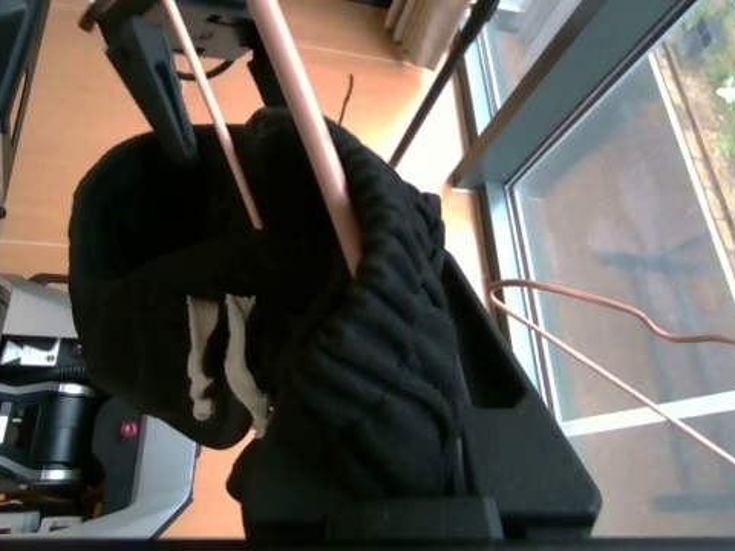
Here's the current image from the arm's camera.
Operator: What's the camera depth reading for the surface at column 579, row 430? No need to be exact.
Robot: 132 cm.
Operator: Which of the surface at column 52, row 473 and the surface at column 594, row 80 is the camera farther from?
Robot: The surface at column 594, row 80.
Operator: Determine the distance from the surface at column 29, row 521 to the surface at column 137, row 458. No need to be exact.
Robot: 21 cm.
